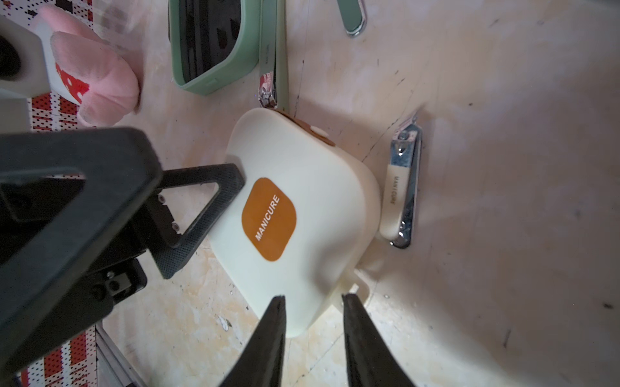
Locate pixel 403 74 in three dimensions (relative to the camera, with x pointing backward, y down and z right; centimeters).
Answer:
(-10.9, -5.5, 4.7)

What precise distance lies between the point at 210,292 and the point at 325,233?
0.165 meters

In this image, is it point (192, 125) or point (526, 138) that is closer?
point (526, 138)

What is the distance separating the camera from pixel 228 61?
15.8cm

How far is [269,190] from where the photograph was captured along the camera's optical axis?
0.130 metres

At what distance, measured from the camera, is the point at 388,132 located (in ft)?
0.374

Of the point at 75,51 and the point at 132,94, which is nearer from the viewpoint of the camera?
the point at 75,51

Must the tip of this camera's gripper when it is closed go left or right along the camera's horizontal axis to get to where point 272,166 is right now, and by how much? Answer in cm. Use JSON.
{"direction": "left", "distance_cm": 2.2}

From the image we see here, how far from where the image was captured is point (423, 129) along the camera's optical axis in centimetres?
10.5

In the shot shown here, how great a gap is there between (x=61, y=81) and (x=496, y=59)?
1.429 feet

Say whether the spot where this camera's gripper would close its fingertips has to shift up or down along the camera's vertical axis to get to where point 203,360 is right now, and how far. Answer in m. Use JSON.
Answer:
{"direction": "down", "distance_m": 0.113}

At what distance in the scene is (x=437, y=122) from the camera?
0.333 feet

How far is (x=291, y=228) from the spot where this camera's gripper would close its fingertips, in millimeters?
42

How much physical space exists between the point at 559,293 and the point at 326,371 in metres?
0.123

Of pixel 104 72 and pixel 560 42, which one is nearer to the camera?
pixel 560 42

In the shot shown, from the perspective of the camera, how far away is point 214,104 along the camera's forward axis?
19.9 centimetres

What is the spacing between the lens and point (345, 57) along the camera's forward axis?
12.7 centimetres

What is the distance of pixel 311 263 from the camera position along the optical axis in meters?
0.114

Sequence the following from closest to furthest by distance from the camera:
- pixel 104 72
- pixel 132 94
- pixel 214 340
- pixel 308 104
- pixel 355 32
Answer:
1. pixel 355 32
2. pixel 308 104
3. pixel 214 340
4. pixel 104 72
5. pixel 132 94

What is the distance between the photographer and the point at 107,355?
42.5 centimetres

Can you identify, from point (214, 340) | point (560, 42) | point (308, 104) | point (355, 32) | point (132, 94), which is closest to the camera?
point (560, 42)

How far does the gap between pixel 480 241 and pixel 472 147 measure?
38 millimetres

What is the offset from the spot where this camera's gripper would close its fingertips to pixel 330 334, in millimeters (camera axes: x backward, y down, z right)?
(-41, 33, 13)

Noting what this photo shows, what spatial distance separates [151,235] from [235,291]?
82mm

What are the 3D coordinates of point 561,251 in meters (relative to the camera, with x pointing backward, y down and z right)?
(-0.081, 0.021, 0.094)

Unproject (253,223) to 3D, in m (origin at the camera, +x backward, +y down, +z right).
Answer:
(-0.139, 0.019, -0.036)

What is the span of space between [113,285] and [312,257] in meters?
0.122
